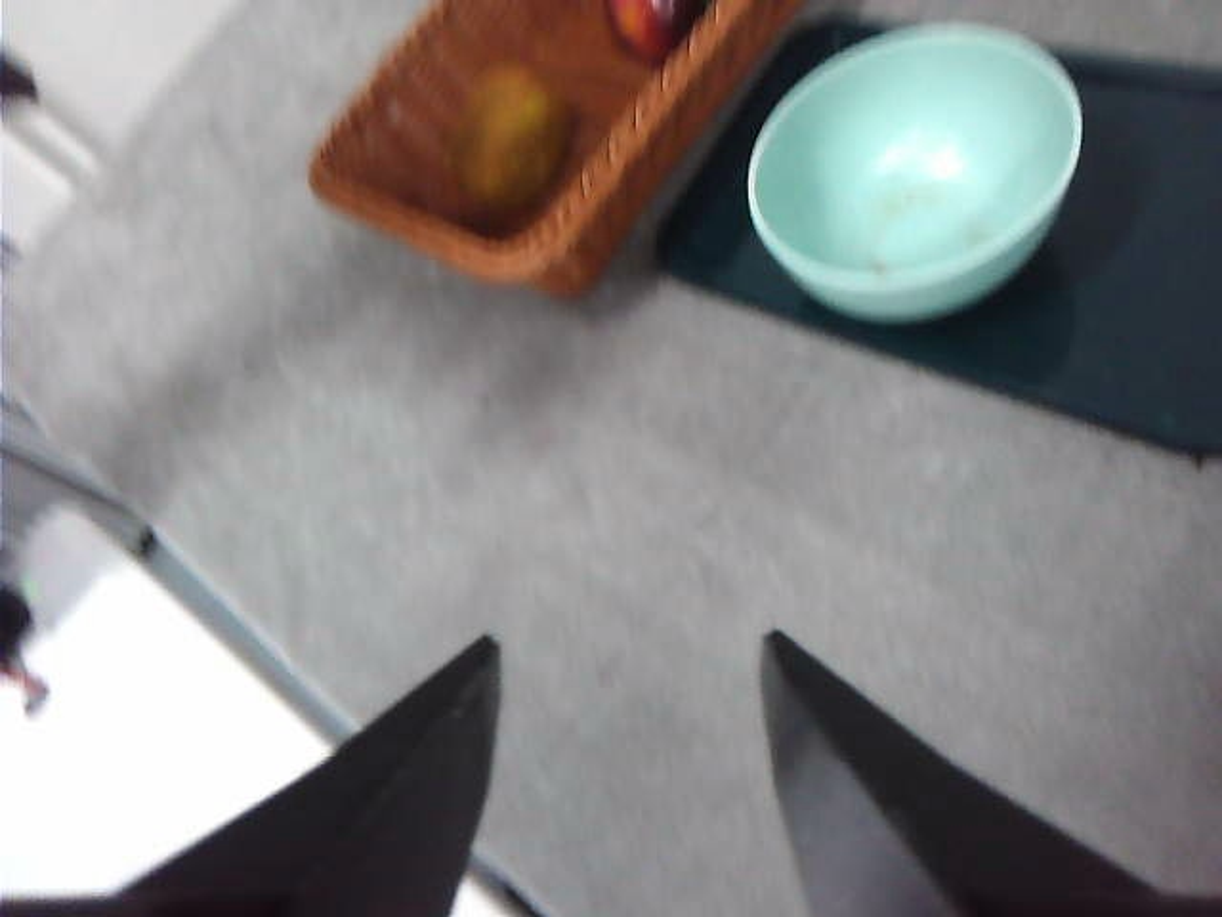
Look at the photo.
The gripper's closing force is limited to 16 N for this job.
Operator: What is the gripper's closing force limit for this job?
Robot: 16 N
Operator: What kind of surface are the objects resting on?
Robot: They are resting on a flat, grey surface that looks like a tabletop.
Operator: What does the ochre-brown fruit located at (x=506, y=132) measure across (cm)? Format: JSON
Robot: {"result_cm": 5.4}
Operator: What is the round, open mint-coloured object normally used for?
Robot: It is a bowl, normally used for holding or serving food.
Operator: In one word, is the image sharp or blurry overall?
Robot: Blurry
